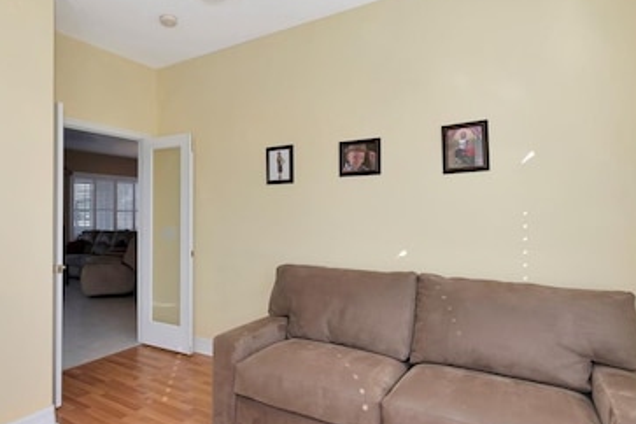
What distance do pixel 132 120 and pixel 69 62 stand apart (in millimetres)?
726

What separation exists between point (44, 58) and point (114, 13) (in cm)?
79

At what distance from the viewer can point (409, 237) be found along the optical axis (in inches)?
112

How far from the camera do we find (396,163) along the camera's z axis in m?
2.88

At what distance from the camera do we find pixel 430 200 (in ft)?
9.14

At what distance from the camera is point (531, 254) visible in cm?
253

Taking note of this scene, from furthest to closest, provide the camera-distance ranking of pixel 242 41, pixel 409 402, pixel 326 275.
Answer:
pixel 242 41 > pixel 326 275 > pixel 409 402

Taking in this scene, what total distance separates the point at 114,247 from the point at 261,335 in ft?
19.7

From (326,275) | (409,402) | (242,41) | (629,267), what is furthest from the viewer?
(242,41)

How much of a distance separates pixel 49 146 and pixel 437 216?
2448mm

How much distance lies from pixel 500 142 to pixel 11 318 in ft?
9.83

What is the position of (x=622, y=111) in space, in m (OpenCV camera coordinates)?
(1.52, -0.52, 2.37)

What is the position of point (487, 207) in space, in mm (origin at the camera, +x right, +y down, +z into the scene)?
(972, -30, 2634)

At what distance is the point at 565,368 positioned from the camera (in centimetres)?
213

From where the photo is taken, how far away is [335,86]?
3.09m

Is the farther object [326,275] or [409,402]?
[326,275]

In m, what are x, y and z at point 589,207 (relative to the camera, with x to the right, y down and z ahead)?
(1.40, -0.03, 2.42)

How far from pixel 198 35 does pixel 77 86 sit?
3.58 ft

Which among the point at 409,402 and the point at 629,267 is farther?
the point at 629,267

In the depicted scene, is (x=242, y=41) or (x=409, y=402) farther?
(x=242, y=41)

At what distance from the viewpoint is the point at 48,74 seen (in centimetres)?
227

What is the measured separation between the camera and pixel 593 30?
2.42 metres

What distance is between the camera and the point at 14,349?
213 centimetres
